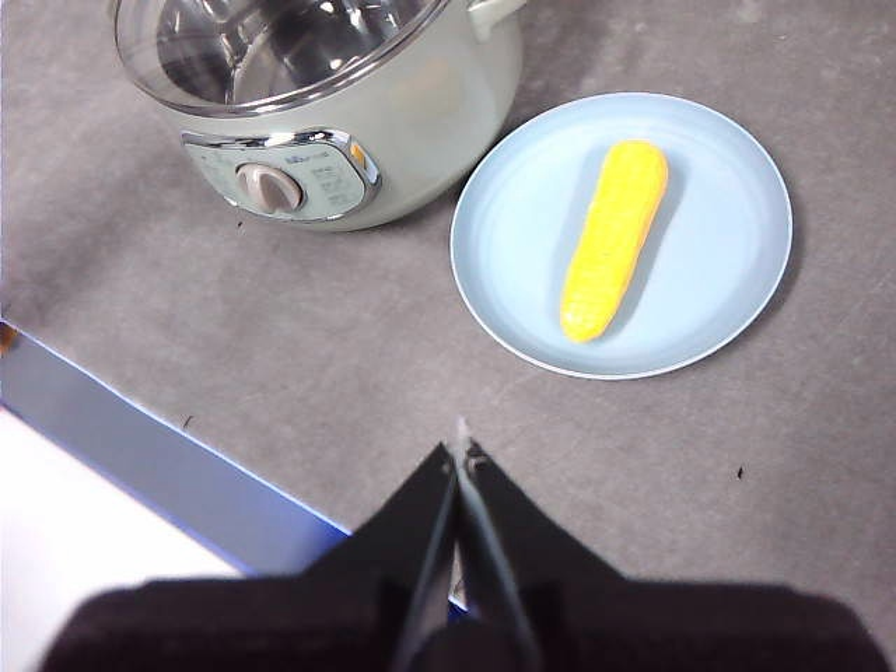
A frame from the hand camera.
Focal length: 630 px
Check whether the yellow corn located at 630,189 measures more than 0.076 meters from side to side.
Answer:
no
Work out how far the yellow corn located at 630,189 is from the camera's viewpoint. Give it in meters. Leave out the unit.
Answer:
0.372
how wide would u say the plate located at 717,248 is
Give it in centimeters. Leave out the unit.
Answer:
19.9
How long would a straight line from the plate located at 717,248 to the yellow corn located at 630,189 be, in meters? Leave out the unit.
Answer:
0.065
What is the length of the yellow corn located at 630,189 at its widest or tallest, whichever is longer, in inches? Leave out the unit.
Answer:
5.1
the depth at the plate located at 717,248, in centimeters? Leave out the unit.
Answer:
38.2
